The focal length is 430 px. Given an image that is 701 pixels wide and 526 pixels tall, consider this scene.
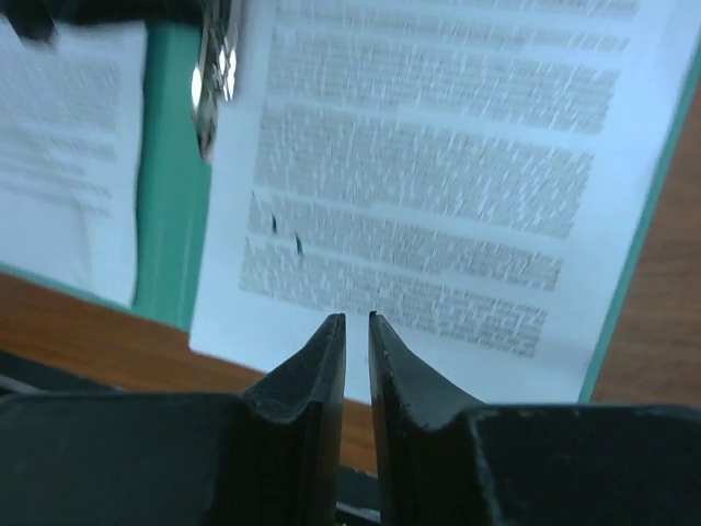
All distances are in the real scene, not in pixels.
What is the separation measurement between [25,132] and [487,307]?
1.022 ft

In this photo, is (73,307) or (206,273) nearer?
(206,273)

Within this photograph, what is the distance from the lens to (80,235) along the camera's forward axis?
0.280m

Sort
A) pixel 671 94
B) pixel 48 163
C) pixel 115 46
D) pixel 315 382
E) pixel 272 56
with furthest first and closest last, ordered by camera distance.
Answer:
pixel 48 163
pixel 115 46
pixel 272 56
pixel 671 94
pixel 315 382

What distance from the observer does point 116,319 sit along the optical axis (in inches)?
11.15

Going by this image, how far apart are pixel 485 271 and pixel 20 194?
308 mm

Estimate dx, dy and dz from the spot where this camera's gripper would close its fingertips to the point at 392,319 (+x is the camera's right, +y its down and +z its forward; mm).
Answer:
(19, 8, 80)

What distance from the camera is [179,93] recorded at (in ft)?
0.804

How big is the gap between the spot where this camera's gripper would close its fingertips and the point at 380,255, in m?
0.081

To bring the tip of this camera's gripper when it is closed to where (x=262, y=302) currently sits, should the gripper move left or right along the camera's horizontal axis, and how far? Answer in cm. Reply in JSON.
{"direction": "left", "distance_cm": 5.5}

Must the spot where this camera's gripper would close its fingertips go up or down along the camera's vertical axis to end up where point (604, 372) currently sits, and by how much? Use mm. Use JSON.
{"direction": "down", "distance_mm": 31}

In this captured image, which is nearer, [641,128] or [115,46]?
[641,128]

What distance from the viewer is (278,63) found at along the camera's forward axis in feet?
0.740

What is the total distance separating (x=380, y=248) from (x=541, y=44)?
11.9 cm

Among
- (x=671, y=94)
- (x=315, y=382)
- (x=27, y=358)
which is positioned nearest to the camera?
(x=315, y=382)

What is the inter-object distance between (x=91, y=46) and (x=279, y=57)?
126mm

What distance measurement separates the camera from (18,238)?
0.974ft

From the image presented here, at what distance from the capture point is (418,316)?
0.225 metres

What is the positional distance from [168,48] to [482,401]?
259 millimetres

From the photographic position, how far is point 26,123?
0.279 metres

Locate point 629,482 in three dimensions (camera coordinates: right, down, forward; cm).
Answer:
(1.9, 1.5, 3.0)

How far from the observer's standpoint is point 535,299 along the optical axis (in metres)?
0.208

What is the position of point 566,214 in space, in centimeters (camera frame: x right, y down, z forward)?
(9.6, -2.6, 19.9)

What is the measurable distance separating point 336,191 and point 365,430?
0.135 metres

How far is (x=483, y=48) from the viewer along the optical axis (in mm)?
198

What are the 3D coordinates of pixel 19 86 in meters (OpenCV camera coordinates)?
(-0.221, -0.119, 0.276)

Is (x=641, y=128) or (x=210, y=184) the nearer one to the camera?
(x=641, y=128)
